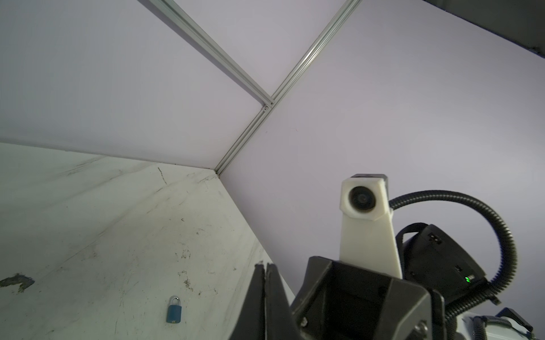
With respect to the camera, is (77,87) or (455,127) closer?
(77,87)

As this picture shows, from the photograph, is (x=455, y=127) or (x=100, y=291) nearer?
(x=100, y=291)

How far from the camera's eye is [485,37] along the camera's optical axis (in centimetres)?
55.3

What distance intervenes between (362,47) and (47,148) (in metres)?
0.949

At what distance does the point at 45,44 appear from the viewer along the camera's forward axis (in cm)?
33.7

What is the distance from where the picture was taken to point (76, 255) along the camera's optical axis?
330mm

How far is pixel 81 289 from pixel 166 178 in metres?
0.351

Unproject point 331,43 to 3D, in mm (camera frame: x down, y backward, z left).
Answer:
(-452, -748, -250)

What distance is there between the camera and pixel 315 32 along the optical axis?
0.714 meters

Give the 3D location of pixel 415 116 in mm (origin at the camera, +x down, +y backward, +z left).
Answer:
(-153, -613, -475)

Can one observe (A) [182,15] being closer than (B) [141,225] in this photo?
Yes

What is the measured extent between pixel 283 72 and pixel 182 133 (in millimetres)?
437

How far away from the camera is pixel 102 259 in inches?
13.85

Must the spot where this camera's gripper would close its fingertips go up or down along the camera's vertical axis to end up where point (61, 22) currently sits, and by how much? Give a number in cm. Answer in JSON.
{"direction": "up", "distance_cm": 28.6}

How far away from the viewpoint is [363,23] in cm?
70.1

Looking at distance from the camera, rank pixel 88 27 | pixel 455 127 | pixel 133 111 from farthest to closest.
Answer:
pixel 455 127 > pixel 133 111 > pixel 88 27

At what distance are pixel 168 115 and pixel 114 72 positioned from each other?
0.167m

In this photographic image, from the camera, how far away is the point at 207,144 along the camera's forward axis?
0.777 m

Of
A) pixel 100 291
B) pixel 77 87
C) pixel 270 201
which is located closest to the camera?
pixel 100 291

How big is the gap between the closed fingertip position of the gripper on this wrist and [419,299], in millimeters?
103

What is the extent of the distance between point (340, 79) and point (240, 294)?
74.9cm

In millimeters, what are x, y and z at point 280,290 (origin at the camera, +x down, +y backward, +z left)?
(45, -76, -5)

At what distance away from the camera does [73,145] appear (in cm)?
47.3

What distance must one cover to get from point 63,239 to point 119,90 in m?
0.314

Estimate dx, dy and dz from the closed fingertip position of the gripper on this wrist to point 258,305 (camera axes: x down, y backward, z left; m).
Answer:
(-0.005, 0.026, 0.003)

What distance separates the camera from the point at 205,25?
1.512ft

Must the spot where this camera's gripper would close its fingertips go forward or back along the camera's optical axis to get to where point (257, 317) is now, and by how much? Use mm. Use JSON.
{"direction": "back", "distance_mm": 31}
